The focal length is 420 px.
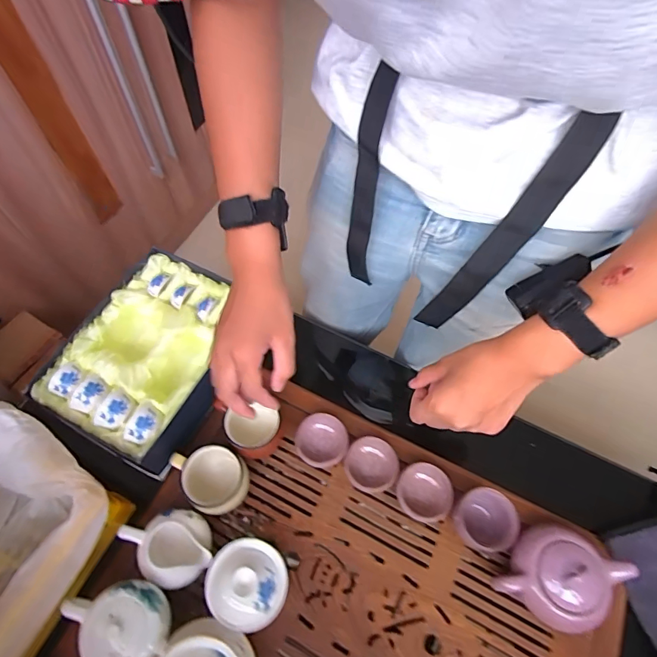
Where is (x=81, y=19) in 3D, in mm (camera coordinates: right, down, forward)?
(-470, -589, 806)

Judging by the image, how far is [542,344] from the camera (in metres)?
0.349

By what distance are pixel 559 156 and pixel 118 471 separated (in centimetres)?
70.3

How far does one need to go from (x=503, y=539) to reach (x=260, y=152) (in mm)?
469

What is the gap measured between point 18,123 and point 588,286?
3.239 feet

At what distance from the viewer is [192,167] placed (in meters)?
1.259

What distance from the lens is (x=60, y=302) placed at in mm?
1068

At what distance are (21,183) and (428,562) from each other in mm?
1005

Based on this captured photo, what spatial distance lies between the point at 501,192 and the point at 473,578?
0.429 m

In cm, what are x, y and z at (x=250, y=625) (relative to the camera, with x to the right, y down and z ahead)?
(-7.8, 29.8, 42.4)

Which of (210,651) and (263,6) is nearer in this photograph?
(263,6)

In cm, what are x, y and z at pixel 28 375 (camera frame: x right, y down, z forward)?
(-61.0, 9.5, 86.0)

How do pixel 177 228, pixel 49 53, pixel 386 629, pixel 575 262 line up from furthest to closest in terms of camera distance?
pixel 177 228 > pixel 49 53 > pixel 386 629 > pixel 575 262

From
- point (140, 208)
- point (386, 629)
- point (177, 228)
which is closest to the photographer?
point (386, 629)

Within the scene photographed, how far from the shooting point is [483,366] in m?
0.371

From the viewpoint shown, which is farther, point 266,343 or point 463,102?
point 266,343

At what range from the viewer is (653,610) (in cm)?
47.4

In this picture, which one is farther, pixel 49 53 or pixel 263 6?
pixel 49 53

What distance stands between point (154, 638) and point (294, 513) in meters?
0.184

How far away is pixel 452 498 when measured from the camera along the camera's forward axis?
507 millimetres

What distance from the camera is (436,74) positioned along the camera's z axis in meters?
0.231

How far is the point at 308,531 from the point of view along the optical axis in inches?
20.27

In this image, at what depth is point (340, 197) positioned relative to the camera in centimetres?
48.1
